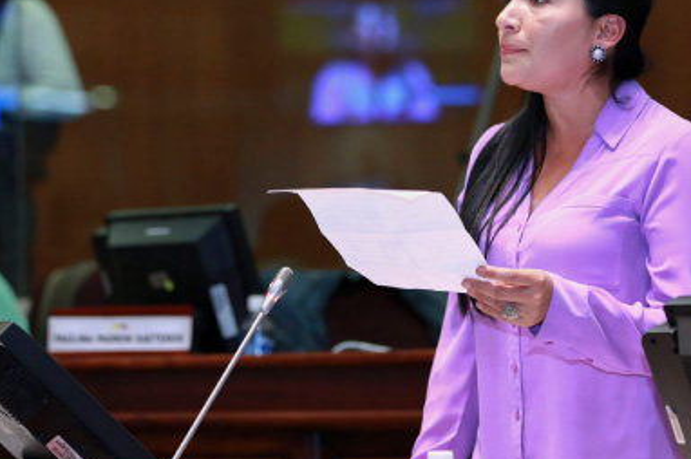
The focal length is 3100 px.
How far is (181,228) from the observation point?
24.2ft

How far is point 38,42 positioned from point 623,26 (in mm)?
7964

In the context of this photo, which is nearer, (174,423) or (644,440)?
(644,440)

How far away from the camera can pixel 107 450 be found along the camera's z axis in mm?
4031

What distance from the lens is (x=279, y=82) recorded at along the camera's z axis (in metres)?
12.0

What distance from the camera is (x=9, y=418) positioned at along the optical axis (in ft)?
13.1

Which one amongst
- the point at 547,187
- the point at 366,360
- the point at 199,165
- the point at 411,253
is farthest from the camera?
the point at 199,165

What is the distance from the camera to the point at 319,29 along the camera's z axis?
11944 millimetres

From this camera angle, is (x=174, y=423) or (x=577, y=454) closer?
(x=577, y=454)

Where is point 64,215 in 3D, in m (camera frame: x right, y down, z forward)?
(-1.10, -0.05, 12.13)

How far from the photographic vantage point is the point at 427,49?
38.7 ft

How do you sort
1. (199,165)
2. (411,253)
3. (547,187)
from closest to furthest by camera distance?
(411,253), (547,187), (199,165)

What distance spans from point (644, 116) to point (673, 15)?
7.04m

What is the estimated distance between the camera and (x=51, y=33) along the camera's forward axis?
1199cm

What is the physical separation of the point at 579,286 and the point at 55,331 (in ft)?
12.1

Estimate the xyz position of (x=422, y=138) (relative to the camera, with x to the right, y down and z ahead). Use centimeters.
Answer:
(29, -35, 1177)

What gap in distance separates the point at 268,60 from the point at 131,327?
16.7 feet

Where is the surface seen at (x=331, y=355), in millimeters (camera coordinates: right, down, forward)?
(-28, 255, 6292)

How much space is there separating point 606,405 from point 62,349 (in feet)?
11.3

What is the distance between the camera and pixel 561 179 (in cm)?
413

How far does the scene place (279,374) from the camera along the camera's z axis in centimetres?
634

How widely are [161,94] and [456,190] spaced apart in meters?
1.30

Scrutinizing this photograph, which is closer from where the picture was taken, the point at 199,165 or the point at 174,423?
the point at 174,423
